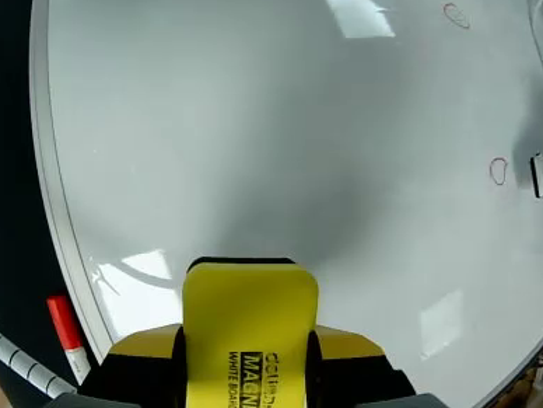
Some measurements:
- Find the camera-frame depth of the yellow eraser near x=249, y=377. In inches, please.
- It's 3.6 in away.
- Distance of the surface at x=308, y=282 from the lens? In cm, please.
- Looks like 9.8 cm.
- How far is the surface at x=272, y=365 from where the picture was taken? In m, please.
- The camera is 0.093 m from the surface at x=272, y=365.
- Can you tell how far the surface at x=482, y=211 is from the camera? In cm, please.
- 21.1 cm from the camera.
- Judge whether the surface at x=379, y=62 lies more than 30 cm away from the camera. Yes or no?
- no
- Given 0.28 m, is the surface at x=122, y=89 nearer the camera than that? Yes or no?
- yes
